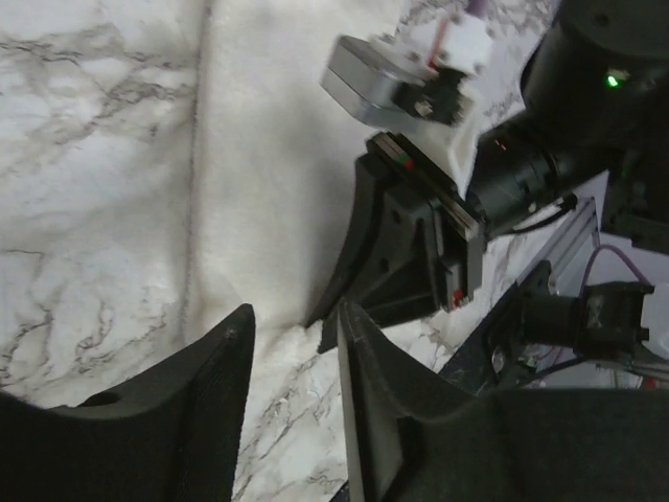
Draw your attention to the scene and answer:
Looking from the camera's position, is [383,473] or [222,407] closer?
[383,473]

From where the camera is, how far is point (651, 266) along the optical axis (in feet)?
2.45

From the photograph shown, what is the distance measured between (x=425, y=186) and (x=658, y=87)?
0.330 ft

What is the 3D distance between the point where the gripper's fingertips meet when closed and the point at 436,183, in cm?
10.9

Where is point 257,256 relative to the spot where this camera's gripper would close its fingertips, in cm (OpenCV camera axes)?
(-3.2, -1.7, 11.4)

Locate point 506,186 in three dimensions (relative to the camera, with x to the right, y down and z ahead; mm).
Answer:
(90, -34, 242)

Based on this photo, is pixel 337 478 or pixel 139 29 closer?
pixel 139 29

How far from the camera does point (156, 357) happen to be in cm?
23.8

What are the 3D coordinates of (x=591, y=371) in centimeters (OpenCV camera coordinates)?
(39.6, 18.7, 70.8)

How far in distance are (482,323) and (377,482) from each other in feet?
1.51

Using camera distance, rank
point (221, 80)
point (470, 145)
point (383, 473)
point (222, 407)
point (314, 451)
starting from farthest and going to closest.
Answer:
point (314, 451) > point (221, 80) > point (470, 145) > point (222, 407) > point (383, 473)

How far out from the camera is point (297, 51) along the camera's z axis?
0.955ft

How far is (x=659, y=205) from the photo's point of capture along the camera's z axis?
0.23 meters

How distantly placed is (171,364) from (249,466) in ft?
0.73

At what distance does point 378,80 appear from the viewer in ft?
0.57

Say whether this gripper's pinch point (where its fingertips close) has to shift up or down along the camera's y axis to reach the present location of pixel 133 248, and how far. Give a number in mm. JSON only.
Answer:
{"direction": "up", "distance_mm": 22}

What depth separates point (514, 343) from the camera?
55.1 cm

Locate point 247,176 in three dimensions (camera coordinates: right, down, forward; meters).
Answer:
(-0.049, -0.042, 0.253)

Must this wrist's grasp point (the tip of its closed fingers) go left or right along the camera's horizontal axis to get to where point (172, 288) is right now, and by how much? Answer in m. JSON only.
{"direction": "left", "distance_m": 0.076}

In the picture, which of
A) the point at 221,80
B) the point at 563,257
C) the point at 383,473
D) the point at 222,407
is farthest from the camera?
the point at 563,257

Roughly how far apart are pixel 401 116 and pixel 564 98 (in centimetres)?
8.0

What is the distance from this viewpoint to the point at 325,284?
304mm

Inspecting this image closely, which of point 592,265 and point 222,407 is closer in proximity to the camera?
point 222,407

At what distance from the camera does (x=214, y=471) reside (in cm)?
9.3

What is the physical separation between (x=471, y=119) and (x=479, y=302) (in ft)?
1.10

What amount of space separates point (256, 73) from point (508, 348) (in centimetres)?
43.4

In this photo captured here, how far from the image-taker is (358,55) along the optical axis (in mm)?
182
